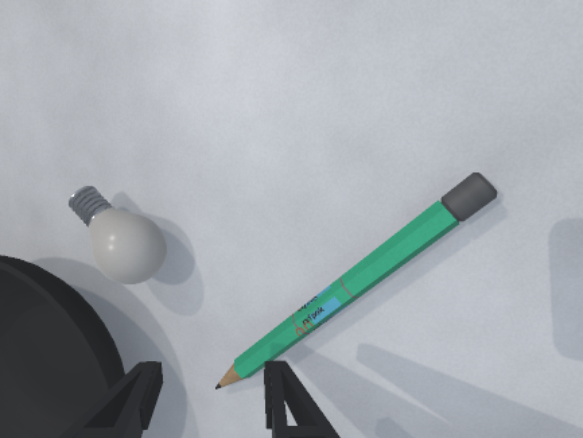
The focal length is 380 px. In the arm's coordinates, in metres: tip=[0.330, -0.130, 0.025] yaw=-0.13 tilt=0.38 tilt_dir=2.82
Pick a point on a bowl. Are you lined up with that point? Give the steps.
Bowl: pixel (10, 356)
Where the gripper would land: (271, 304)
Error right in the picture ≈ -0.140 m
Error up in the picture ≈ -0.049 m
Picture right, in the arm's axes = (cos(yaw), sin(yaw)) = (cos(-0.13), sin(-0.13)) = (0.992, -0.130)
Picture up, in the arm's axes = (-sin(yaw), cos(yaw)) = (0.130, 0.992)
Move = error right × picture right + error up × picture up = -0.140 × (0.992, -0.130) + (-0.049) × (0.130, 0.992) = (-0.145, -0.030) m
Goal = tip + move = (0.330, -0.130) + (-0.145, -0.030) = (0.185, -0.160) m
Distance to move = √((-0.145)² + (-0.030)²) = 0.148 m
Lined up (within 0.02 m)? 0.148 ≥ 0.02, so no
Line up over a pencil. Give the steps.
Pencil: pixel (366, 274)
Where the gripper would land: (271, 304)
Error right in the picture ≈ 0.034 m
Error up in the picture ≈ 0.019 m
Picture right, in the arm's axes = (cos(yaw), sin(yaw)) = (cos(-0.13), sin(-0.13)) = (0.992, -0.130)
Picture up, in the arm's axes = (-sin(yaw), cos(yaw)) = (0.130, 0.992)
Move = error right × picture right + error up × picture up = 0.034 × (0.992, -0.130) + 0.019 × (0.130, 0.992) = (0.036, 0.014) m
Goal = tip + move = (0.330, -0.130) + (0.036, 0.014) = (0.366, -0.116) m
Distance to move = √(0.036² + 0.014²) = 0.039 m
Lined up before the move (within 0.02 m)? 0.039 ≥ 0.02, so no
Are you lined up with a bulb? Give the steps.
Bulb: pixel (120, 239)
Where the gripper would land: (271, 304)
Error right in the picture ≈ -0.046 m
Error up in the picture ≈ 0.026 m
Picture right, in the arm's axes = (cos(yaw), sin(yaw)) = (cos(-0.13), sin(-0.13)) = (0.992, -0.130)
Picture up, in the arm's axes = (-sin(yaw), cos(yaw)) = (0.130, 0.992)
Move = error right × picture right + error up × picture up = -0.046 × (0.992, -0.130) + 0.026 × (0.130, 0.992) = (-0.042, 0.032) m
Goal = tip + move = (0.330, -0.130) + (-0.042, 0.032) = (0.288, -0.098) m
Distance to move = √((-0.042)² + 0.032²) = 0.053 m
Lined up (within 0.02 m)? 0.053 ≥ 0.02, so no
